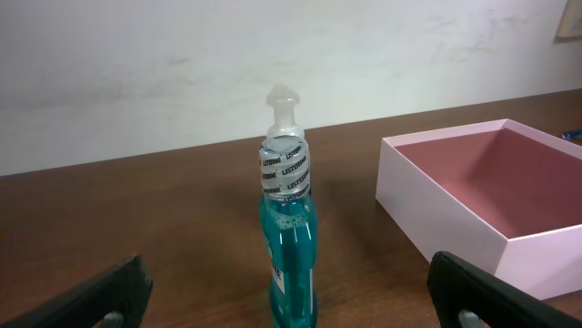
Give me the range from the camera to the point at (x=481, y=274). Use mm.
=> approximately 74 millimeters
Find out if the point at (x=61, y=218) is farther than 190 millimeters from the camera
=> yes
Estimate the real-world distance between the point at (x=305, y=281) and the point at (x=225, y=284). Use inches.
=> approximately 5.2 inches
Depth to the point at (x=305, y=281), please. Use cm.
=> approximately 20.6 centimeters
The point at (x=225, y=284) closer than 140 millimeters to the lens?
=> no
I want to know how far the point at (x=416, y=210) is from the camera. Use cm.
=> approximately 32.4 centimeters
